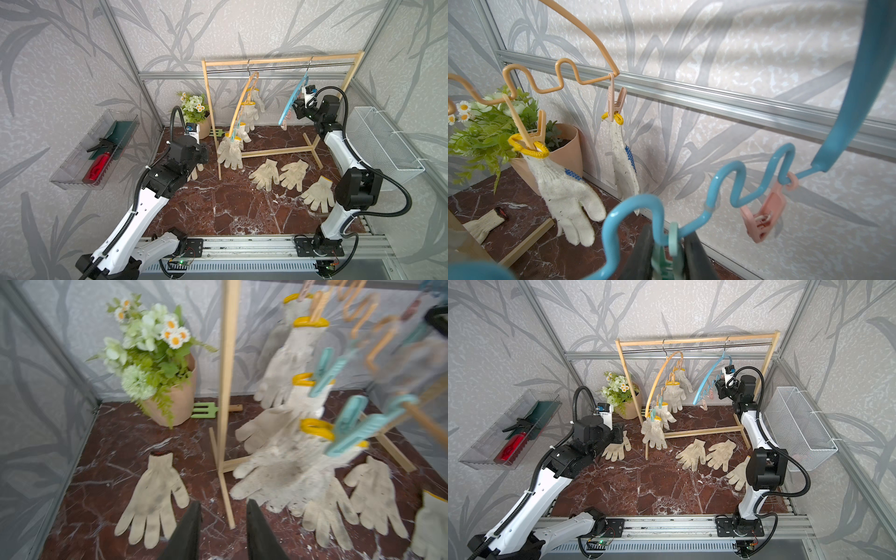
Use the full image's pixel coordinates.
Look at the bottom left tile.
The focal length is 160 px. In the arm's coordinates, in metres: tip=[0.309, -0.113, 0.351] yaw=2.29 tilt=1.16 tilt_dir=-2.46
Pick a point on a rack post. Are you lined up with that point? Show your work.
Rack post: pixel (224, 376)
Going straight down, the gripper lands at: (208, 544)
Offset right in the image ≈ 0.004 m
Offset up in the image ≈ 0.148 m
Image right, in the arm's axes = (cos(yaw), sin(yaw)) = (cos(2.29), sin(2.29)) = (-0.659, 0.752)
Image up, in the arm's axes = (-sin(yaw), cos(yaw)) = (-0.752, -0.659)
Move = offset right × image right + offset up × image up = 0.004 × (-0.659, 0.752) + 0.148 × (-0.752, -0.659) = (-0.114, -0.095) m
Target = tip + move = (0.309, -0.113) + (-0.114, -0.095) = (0.195, -0.208) m
Length of the move = √((-0.114)² + (-0.095)²) = 0.148 m
Lined up (within 0.02 m)? 0.148 ≥ 0.02, so no
